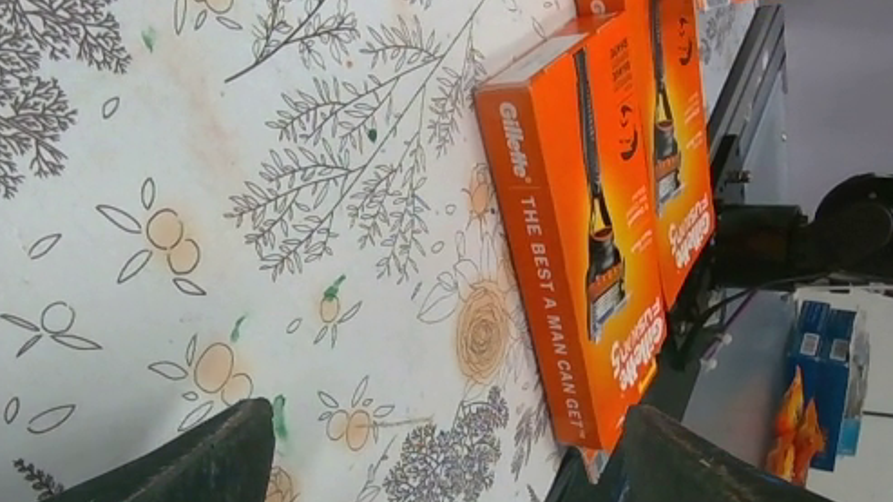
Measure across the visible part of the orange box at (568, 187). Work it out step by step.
Physical size ≈ 18.6 cm
Opposite edges: (548, 39), (605, 450)
Apparent size = √((605 − 548)² + (450 − 39)²) = 415 px
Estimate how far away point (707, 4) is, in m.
0.333
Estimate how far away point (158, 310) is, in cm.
16.5
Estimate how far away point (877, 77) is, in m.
0.671
